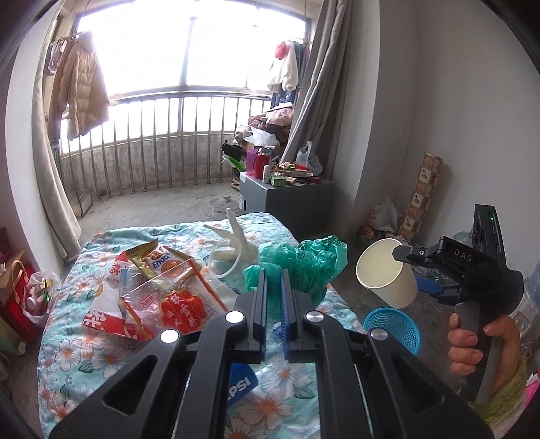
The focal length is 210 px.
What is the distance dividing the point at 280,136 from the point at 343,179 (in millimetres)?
624

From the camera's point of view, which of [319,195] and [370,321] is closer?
[370,321]

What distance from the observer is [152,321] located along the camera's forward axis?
0.212 metres

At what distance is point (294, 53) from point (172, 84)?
1292 mm

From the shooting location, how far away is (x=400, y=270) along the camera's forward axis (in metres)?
0.200

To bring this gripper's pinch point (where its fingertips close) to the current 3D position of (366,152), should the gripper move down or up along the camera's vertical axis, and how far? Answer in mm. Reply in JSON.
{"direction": "up", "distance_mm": 529}

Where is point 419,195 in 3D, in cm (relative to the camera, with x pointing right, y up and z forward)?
(108.3, 23.6, 121.5)

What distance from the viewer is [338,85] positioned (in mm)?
1189

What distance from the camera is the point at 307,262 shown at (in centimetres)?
13.4

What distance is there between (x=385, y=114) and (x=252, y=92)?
60.39 inches

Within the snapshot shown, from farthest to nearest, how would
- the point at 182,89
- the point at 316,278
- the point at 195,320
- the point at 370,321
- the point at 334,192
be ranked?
the point at 182,89 → the point at 334,192 → the point at 370,321 → the point at 195,320 → the point at 316,278

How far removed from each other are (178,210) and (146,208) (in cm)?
33.5

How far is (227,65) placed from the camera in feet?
5.905

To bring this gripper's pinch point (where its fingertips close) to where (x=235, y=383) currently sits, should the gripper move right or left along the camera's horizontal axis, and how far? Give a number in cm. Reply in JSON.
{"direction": "left", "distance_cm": 3.6}

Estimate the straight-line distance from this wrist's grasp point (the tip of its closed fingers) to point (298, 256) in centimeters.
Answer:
2.5

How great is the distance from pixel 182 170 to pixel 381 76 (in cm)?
206.2

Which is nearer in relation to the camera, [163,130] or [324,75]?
[324,75]

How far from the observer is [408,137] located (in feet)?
4.331

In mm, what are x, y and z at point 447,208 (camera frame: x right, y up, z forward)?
(1368, 149, 1166)

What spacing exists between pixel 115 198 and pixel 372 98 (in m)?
2.448

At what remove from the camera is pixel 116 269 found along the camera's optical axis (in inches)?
11.17

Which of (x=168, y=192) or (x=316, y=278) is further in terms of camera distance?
(x=168, y=192)

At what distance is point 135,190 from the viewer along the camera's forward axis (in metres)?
1.907

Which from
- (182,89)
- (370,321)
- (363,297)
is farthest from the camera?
(182,89)

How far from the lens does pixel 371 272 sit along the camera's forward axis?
0.235m

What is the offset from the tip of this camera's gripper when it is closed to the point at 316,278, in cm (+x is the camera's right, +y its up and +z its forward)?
(3.0, 0.2, 0.0)

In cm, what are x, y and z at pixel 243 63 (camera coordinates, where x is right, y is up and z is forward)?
(-31.4, 191.3, 185.4)
